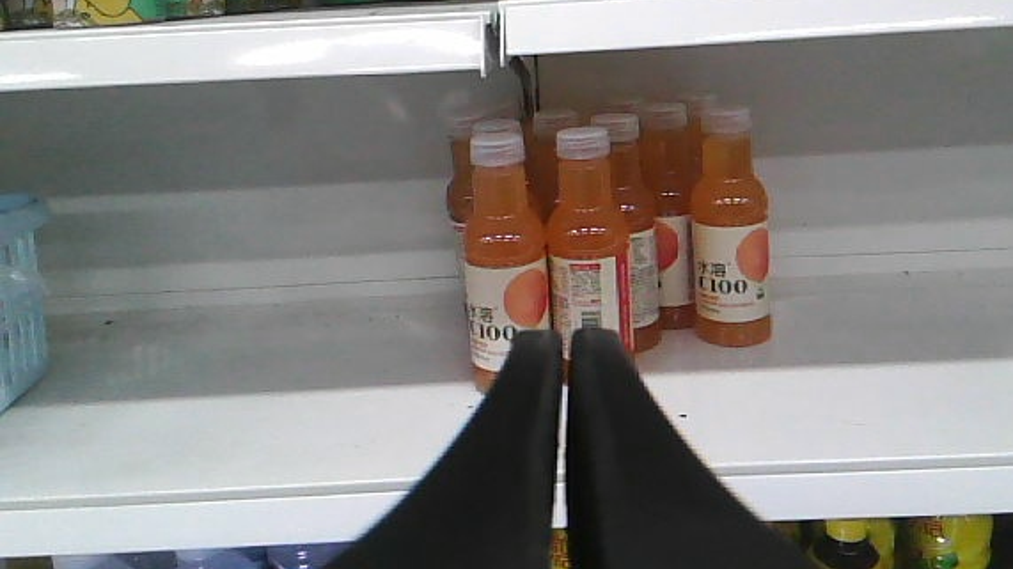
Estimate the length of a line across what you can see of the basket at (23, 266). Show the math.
Real span ≈ 15.7 cm
Edges: (23, 195), (23, 392)
Span in pixels = 392 - 195 = 197 px
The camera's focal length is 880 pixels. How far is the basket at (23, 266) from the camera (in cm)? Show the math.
Distance = focal length * real span / span in pixels = 880 * 15.7 / 197 = 70.1 cm
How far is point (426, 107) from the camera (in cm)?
85.1
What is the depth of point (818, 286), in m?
0.844
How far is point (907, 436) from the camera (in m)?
0.580
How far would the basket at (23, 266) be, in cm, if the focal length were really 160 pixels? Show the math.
Distance = focal length * real span / span in pixels = 160 * 15.7 / 197 = 12.8 cm
